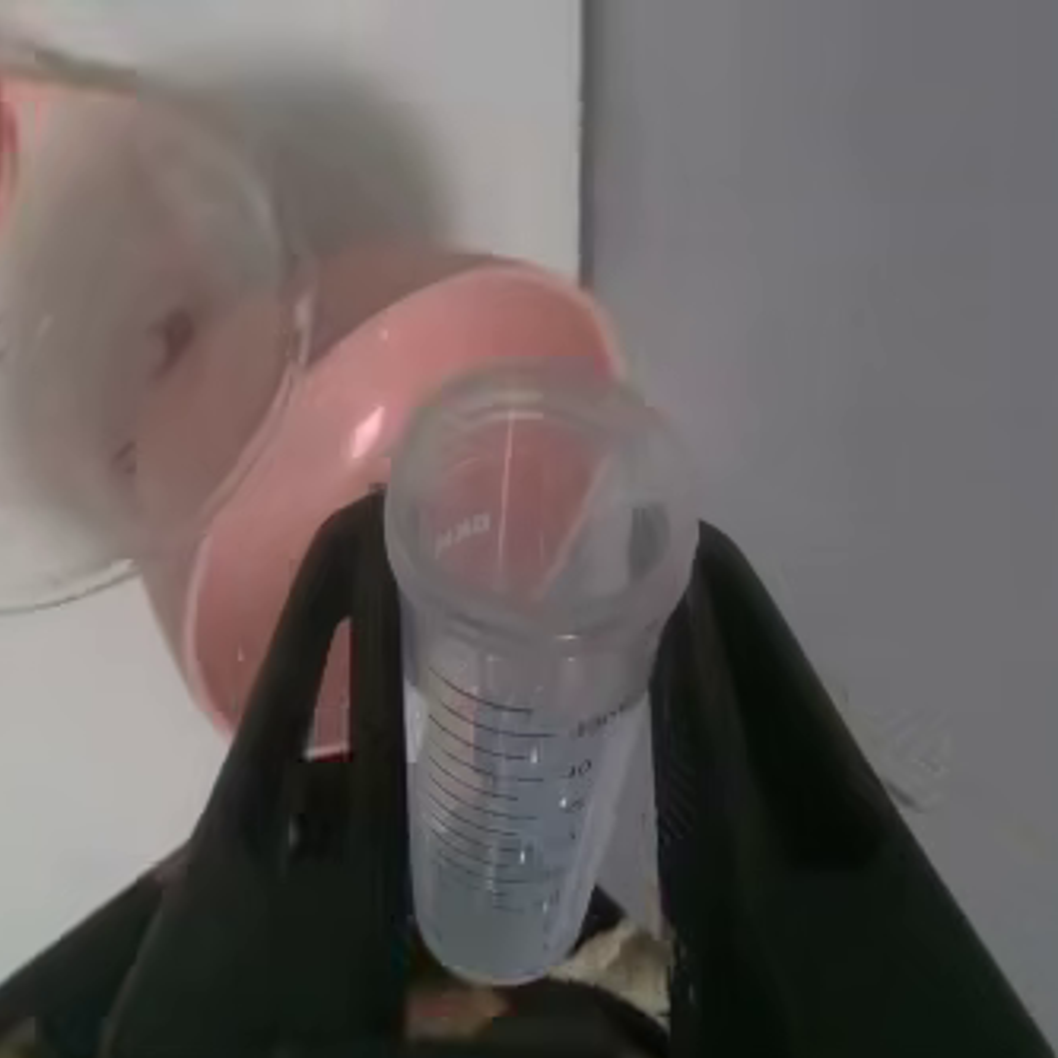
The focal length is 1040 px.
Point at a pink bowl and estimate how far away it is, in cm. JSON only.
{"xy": [424, 297], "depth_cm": 22.0}
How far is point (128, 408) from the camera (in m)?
0.278
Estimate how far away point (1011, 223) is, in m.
0.251
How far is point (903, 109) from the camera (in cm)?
25.5
